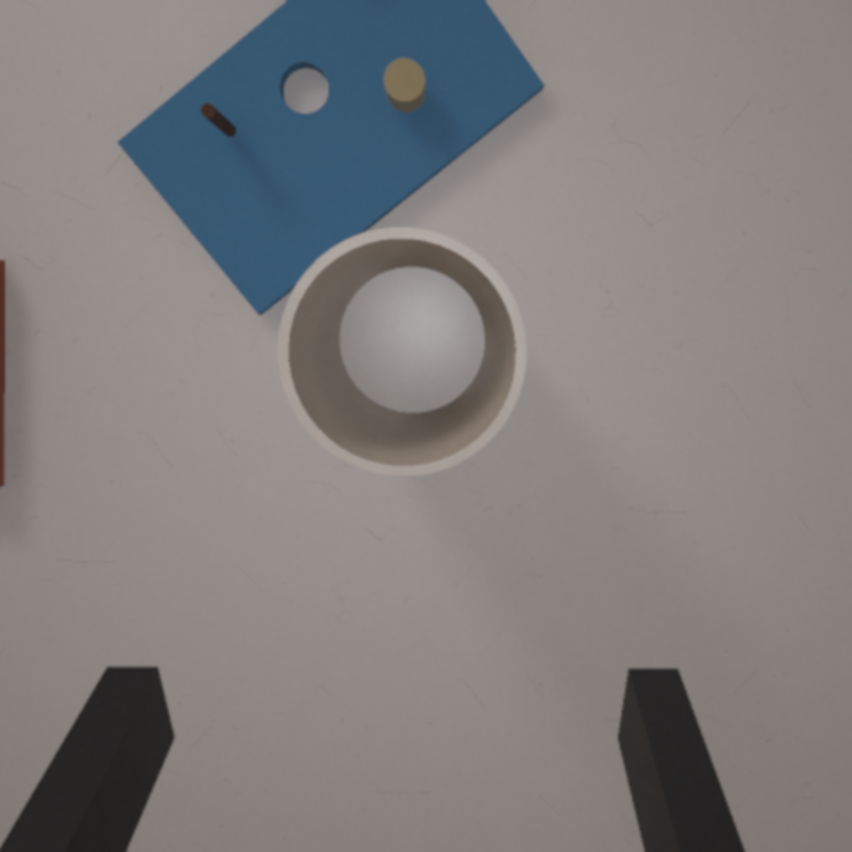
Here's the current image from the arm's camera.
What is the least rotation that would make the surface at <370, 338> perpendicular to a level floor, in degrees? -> 90
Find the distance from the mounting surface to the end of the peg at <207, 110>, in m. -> 0.038
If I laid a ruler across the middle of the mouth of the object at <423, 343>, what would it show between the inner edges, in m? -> 0.088
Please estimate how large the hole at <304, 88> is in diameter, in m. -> 0.026
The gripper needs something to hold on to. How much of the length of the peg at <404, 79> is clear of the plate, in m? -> 0.020
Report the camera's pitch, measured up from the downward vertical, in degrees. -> 9
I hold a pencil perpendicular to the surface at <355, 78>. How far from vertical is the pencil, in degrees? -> 0
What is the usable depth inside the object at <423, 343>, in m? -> 0.133
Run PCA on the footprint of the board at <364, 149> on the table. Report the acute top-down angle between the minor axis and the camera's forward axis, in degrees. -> 38
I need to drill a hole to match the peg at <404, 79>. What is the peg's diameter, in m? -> 0.021
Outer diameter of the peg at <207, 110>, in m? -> 0.007
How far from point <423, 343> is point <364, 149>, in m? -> 0.110
